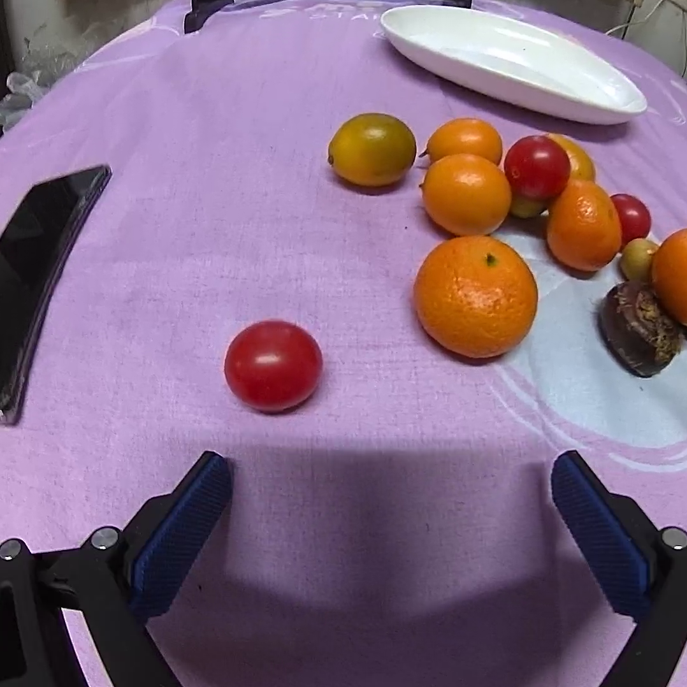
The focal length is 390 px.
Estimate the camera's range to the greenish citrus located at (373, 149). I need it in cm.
About 16.0 centimeters.
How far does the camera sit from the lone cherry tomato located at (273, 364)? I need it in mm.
Approximately 110 millimeters.
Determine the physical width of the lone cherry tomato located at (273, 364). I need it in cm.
It measures about 3.0 centimeters.
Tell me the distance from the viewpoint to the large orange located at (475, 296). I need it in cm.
I'd estimate 11.9 centimeters.
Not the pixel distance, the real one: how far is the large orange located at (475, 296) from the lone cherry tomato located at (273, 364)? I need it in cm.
6.5 centimeters
